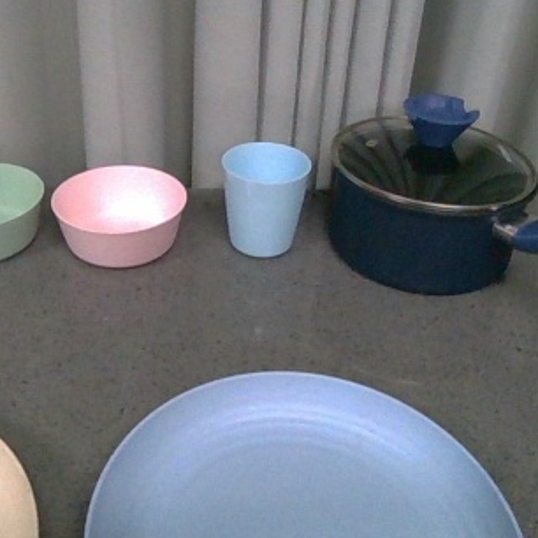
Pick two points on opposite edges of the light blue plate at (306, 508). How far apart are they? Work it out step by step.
Actual size: about 22.2 cm
Edges: (92, 497), (503, 497)
Size in the image = 503 - 92 = 411 px
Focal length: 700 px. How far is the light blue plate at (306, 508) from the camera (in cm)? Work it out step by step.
Distance = focal length * actual size / size in the image = 700 * 22.2 / 411 = 37.8 cm
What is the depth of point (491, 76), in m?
0.656
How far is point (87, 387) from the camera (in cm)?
47.6
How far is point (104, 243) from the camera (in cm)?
57.6
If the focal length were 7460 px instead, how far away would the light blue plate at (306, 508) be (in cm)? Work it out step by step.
Distance = focal length * actual size / size in the image = 7460 * 22.2 / 411 = 402.9 cm
